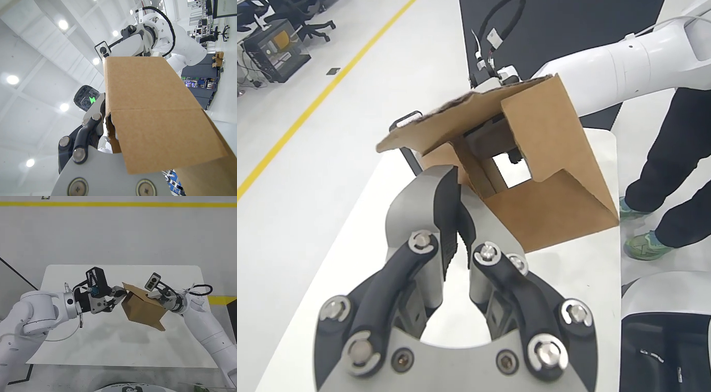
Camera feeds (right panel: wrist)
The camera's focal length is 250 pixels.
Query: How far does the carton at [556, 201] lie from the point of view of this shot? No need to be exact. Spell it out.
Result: Five inches.
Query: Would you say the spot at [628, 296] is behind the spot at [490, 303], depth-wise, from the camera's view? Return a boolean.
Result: True
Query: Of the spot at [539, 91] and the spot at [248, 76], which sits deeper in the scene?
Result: The spot at [248, 76].
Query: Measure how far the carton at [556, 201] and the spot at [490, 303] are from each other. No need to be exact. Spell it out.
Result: Three inches.
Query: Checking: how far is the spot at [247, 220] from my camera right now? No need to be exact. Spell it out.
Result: Fifty-six inches.
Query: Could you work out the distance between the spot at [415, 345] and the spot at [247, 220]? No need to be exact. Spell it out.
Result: Seventy-seven inches.
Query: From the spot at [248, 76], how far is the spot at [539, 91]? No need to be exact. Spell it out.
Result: One hundred thirty inches.
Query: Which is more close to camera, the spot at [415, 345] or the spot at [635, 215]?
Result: The spot at [415, 345].
